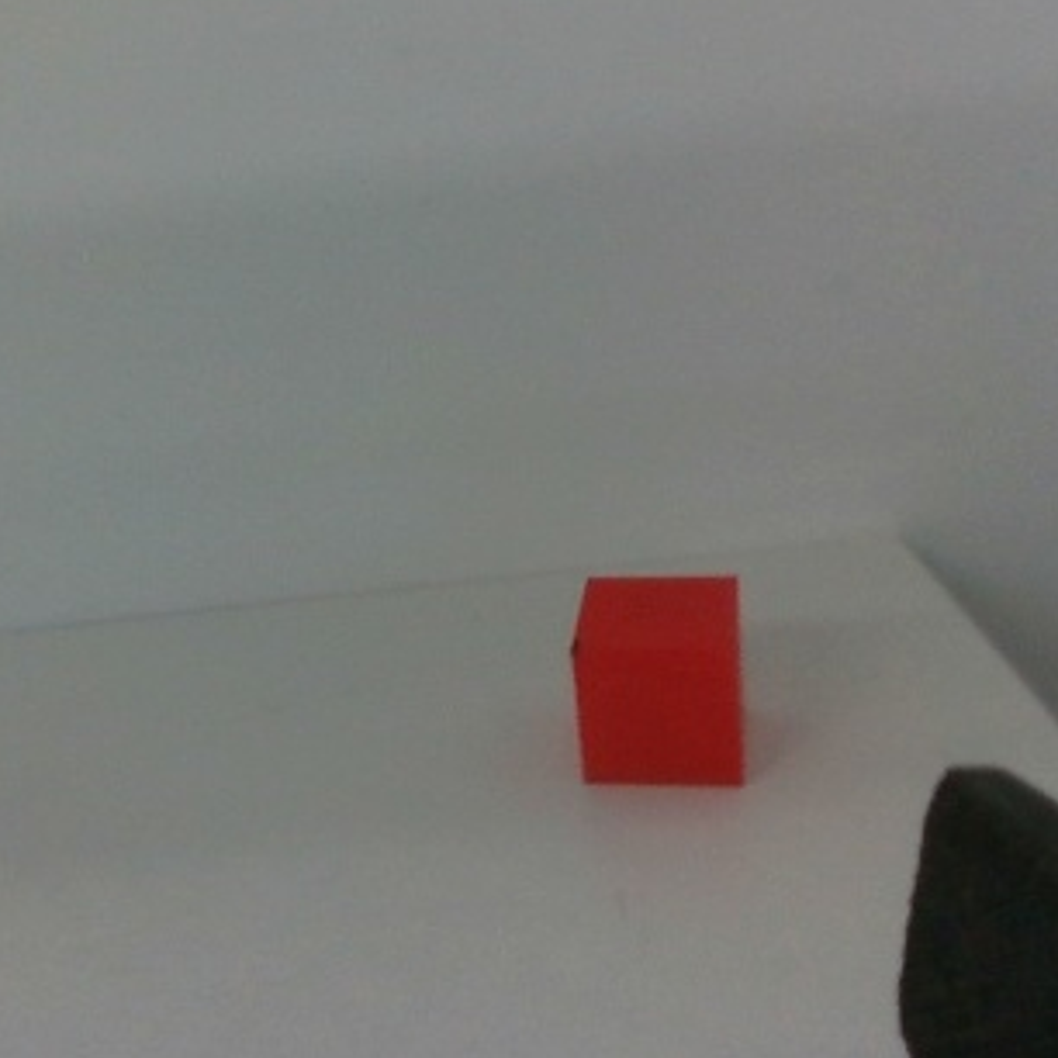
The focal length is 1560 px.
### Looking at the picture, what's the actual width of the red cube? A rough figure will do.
about 5cm

